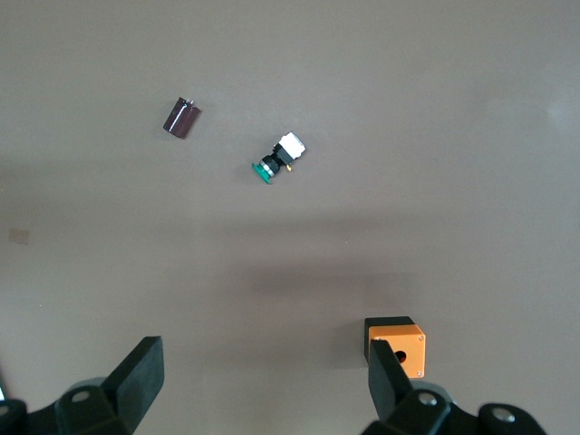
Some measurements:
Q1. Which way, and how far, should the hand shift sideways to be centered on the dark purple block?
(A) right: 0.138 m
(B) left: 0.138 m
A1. B

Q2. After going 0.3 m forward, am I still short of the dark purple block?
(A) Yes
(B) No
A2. A

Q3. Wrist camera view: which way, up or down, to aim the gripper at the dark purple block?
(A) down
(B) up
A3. B

